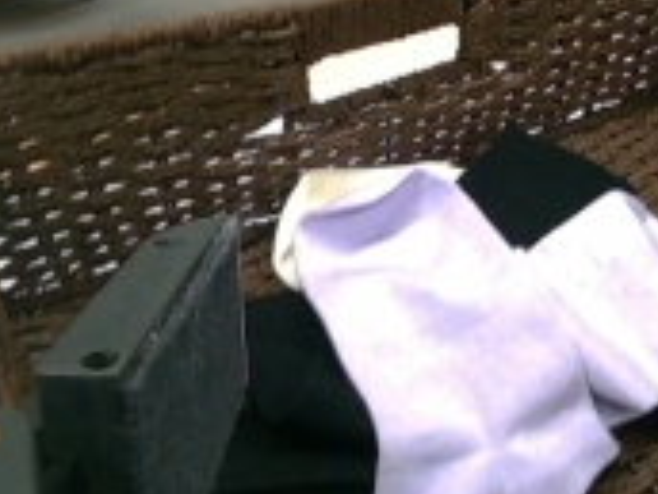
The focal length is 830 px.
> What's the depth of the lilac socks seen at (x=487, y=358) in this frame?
~30.1 cm
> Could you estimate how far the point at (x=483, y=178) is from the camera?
~37.6 cm
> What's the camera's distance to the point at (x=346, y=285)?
~32.7 cm
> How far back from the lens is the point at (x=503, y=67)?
~40.1 cm
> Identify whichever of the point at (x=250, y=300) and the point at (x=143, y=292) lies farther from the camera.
the point at (x=250, y=300)
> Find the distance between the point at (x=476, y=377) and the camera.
~29.8 cm
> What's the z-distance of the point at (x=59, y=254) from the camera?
~36.1 cm
